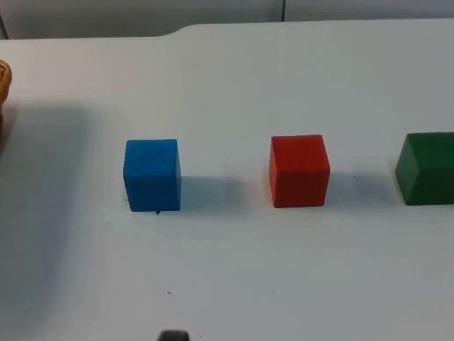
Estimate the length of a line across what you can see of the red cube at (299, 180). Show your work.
Real span: about 6.9 cm
Opposite edges: (297, 135), (301, 206)
Span in the image = sqrt((301 - 297)^2 + (206 - 135)^2) = 71 px
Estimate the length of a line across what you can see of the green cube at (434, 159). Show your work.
Real span: about 6.8 cm
Opposite edges: (434, 133), (434, 204)
Span in the image = 204 - 133 = 71 px
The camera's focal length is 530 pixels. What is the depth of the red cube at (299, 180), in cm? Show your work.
Distance from the camera = focal length * real span / span in the image = 530 * 6.9 / 71 = 51.5 cm
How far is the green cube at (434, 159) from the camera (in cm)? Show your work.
Distance from the camera = focal length * real span / span in the image = 530 * 6.8 / 71 = 50.8 cm
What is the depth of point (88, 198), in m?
0.55
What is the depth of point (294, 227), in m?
0.51
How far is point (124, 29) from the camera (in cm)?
81.8
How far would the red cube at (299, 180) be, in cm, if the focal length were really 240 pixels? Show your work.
Distance from the camera = focal length * real span / span in the image = 240 * 6.9 / 71 = 23.3 cm
